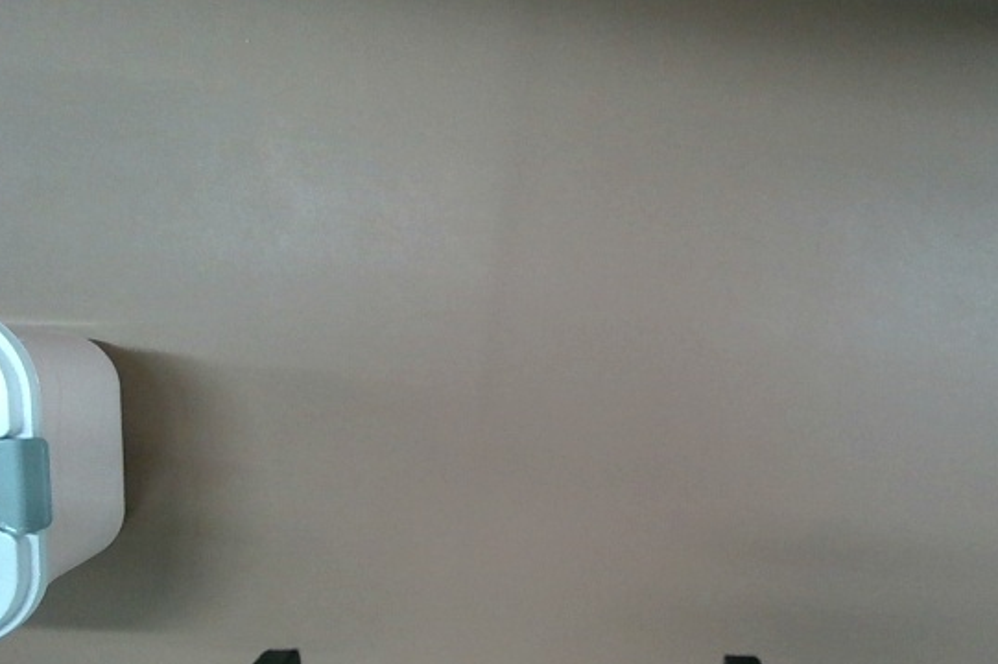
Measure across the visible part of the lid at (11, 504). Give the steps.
Real size: about 20.6 cm
Edge pixels: (11, 334), (11, 629)
Apparent size = 629 - 334 = 295 px
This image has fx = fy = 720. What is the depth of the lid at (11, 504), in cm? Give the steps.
Distance = focal length * real size / apparent size = 720 * 20.6 / 295 = 50.3 cm
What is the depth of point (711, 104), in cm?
58.5
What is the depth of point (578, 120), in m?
0.588
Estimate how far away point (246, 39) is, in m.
0.584
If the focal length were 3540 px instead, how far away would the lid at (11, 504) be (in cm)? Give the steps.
Distance = focal length * real size / apparent size = 3540 * 20.6 / 295 = 247.2 cm
